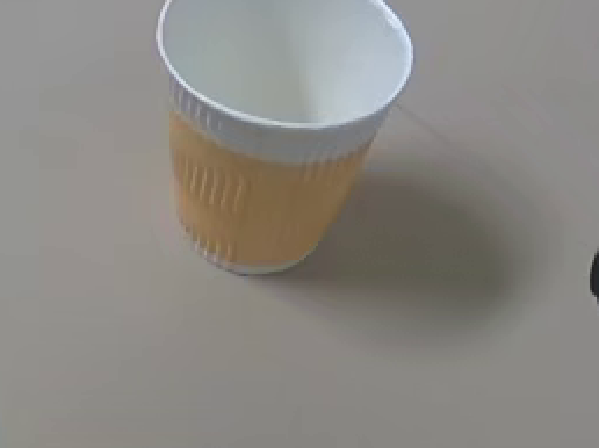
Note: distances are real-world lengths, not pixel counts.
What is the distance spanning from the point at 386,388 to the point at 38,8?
207mm

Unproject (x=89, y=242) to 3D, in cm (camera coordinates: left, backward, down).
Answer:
(7.1, -30.5, 0.6)

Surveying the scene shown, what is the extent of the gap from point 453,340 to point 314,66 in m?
0.10

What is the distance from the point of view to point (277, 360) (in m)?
0.29

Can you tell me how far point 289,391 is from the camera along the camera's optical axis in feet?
0.95

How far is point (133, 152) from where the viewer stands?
332mm

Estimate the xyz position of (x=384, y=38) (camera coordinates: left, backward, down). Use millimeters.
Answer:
(-25, -278, -56)

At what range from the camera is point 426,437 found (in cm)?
28.8

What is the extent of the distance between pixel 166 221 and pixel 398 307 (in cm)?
8.4

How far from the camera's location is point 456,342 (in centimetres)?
31.0

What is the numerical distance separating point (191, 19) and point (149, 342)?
0.333ft

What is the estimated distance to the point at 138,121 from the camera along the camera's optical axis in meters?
0.34

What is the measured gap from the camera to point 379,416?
0.949ft

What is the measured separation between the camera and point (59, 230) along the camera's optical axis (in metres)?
0.31

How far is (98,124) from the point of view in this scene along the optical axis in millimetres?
336

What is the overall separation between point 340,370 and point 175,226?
74 millimetres

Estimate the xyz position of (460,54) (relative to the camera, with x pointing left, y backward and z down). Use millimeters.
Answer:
(-66, -393, -71)
